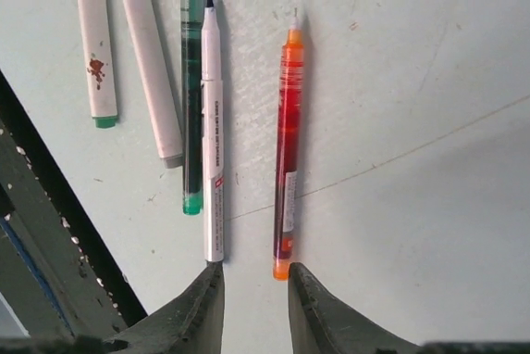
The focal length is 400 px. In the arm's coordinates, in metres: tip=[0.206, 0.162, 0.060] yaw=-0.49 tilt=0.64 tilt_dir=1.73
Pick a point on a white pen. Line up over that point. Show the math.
White pen: pixel (211, 34)
Spot straight below the gripper: (302, 220)
Offset right in the image: about -0.040 m
Offset up in the image: about 0.083 m
Image right, in the arm's axes = (cos(yaw), sin(yaw)) = (cos(-0.49), sin(-0.49)) = (0.882, -0.471)
Image up, in the arm's axes = (-sin(yaw), cos(yaw)) = (0.471, 0.882)
Move = offset right * image right + offset up * image up = -0.040 * (0.882, -0.471) + 0.083 * (0.471, 0.882) = (0.004, 0.092) m
New position = tip + move = (0.206, 0.162) + (0.004, 0.092) = (0.210, 0.254) m
Distance to move = sqrt(0.004^2 + 0.092^2) = 0.092 m
Lined up before the move (within 0.02 m)? 0.092 >= 0.02, so no
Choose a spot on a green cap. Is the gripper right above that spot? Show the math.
Green cap: pixel (104, 122)
Spot straight below the gripper: (302, 220)
Offset right in the image: about -0.107 m
Offset up in the image: about 0.043 m
Image right, in the arm's axes = (cos(yaw), sin(yaw)) = (cos(-0.49), sin(-0.49)) = (0.882, -0.471)
Image up, in the arm's axes = (-sin(yaw), cos(yaw)) = (0.471, 0.882)
Move = offset right * image right + offset up * image up = -0.107 * (0.882, -0.471) + 0.043 * (0.471, 0.882) = (-0.074, 0.088) m
New position = tip + move = (0.206, 0.162) + (-0.074, 0.088) = (0.132, 0.250) m
Distance to move = sqrt((-0.074)^2 + 0.088^2) = 0.115 m
Lined up (within 0.02 m)? 0.115 >= 0.02, so no
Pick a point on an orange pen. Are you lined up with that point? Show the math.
Orange pen: pixel (292, 48)
Spot straight below the gripper: (302, 220)
Offset right in the image: about -0.002 m
Offset up in the image: about 0.077 m
Image right, in the arm's axes = (cos(yaw), sin(yaw)) = (cos(-0.49), sin(-0.49)) = (0.882, -0.471)
Image up, in the arm's axes = (-sin(yaw), cos(yaw)) = (0.471, 0.882)
Move = offset right * image right + offset up * image up = -0.002 * (0.882, -0.471) + 0.077 * (0.471, 0.882) = (0.035, 0.069) m
New position = tip + move = (0.206, 0.162) + (0.035, 0.069) = (0.241, 0.231) m
Distance to move = sqrt(0.035^2 + 0.069^2) = 0.077 m
Lined up (within 0.02 m)? 0.077 >= 0.02, so no
